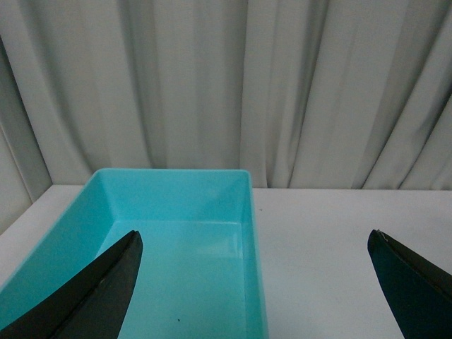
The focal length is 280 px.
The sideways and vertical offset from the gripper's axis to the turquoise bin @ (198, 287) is 0.045 m to the left and 0.251 m down.
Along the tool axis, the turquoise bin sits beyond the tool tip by 0.172 m.
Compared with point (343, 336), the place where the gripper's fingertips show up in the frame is higher.
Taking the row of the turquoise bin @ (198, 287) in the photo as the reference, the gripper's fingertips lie above it.
